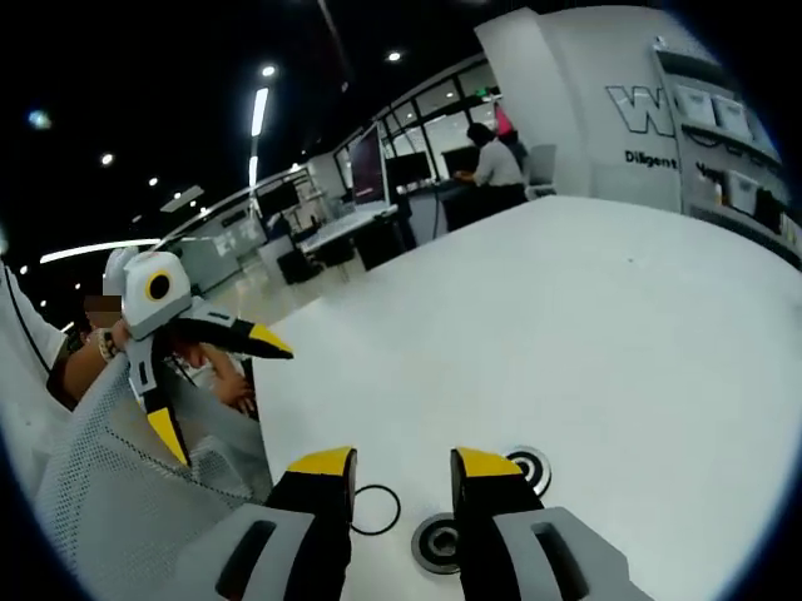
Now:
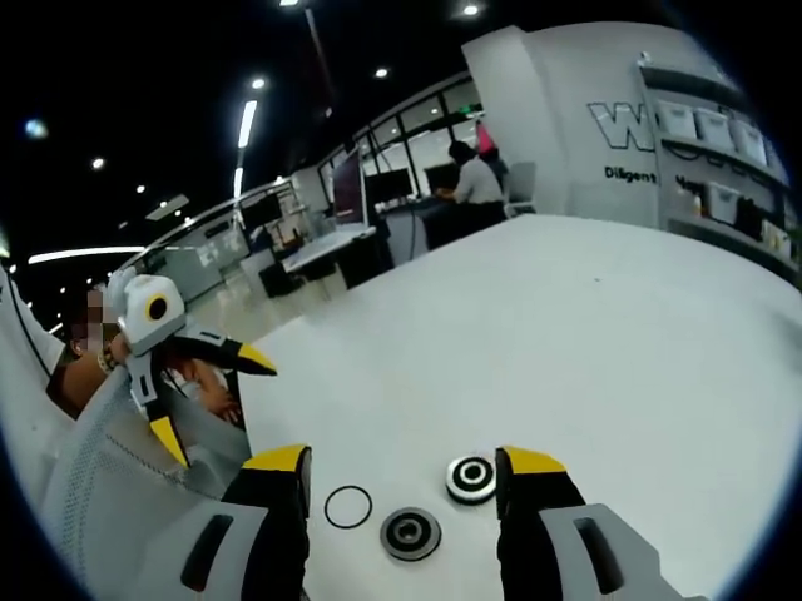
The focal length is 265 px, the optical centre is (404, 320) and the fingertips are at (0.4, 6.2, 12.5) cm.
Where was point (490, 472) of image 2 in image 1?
[538, 469]
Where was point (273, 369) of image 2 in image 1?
[289, 352]
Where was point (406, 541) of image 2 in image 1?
[442, 553]
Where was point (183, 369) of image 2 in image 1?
[189, 355]
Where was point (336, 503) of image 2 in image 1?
[359, 506]
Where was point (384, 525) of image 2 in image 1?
[416, 533]
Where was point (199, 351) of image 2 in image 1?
[208, 333]
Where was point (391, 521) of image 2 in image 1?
[425, 529]
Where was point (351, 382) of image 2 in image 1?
[373, 365]
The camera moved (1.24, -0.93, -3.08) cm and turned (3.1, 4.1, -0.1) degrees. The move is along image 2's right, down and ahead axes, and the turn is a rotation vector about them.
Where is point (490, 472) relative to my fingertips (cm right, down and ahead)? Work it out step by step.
Same point in image 1: (538, 469)
Lens distortion: too large to triangulate
Depth by eye: about 16.5 cm
Right of the camera: about 6.4 cm
Down from the camera: about 11.3 cm
From the fingertips = (right, down, depth) - fingertips = (6.4, 11.3, 16.5) - (0.4, 6.2, 12.5) = (6.0, 5.1, 4.0) cm
Between the fingers? no
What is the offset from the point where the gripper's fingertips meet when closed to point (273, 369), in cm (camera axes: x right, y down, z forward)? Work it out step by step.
Same point in image 1: (289, 352)
Lens distortion: too large to triangulate
Depth by eye: about 24.9 cm
Right of the camera: about -13.5 cm
Down from the camera: about 5.2 cm
From the fingertips = (right, down, depth) - fingertips = (-13.5, 5.2, 24.9) - (0.4, 6.2, 12.5) = (-13.9, -1.0, 12.4) cm
Between the fingers? no
